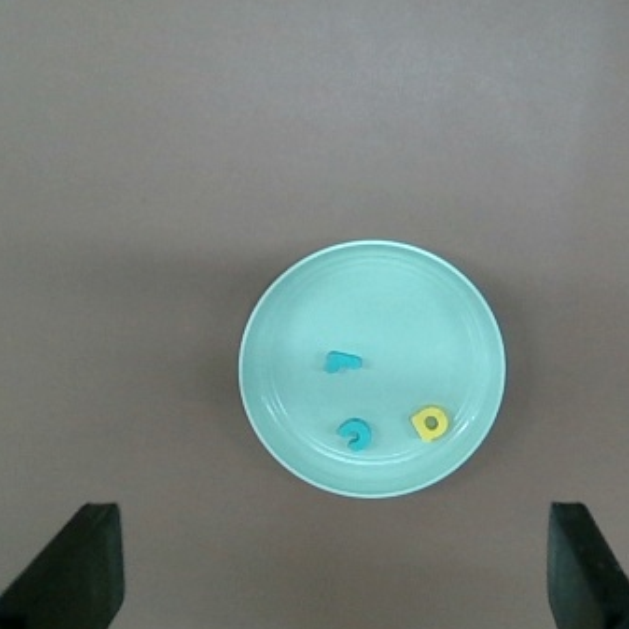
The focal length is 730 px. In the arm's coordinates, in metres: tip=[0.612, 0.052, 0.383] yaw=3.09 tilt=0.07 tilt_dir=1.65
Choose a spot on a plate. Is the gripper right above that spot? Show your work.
Plate: at (370, 348)
Where the gripper would land: (364, 250)
Gap right in the image ≈ 0.003 m
Gap up in the image ≈ -0.078 m
Image right, in the arm's axes = (cos(yaw), sin(yaw)) = (cos(3.09), sin(3.09)) = (-0.999, 0.052)
Image up, in the arm's axes = (-sin(yaw), cos(yaw)) = (-0.052, -0.999)
Move = gap right * image right + gap up * image up = 0.003 * (-0.999, 0.052) + (-0.078) * (-0.052, -0.999) = (0.001, 0.078) m
Goal = tip + move = (0.612, 0.052) + (0.001, 0.078) = (0.613, 0.130) m
Length of the move = sqrt(0.001^2 + 0.078^2) = 0.078 m
Lined up (within 0.02 m)? 0.078 >= 0.02, so no
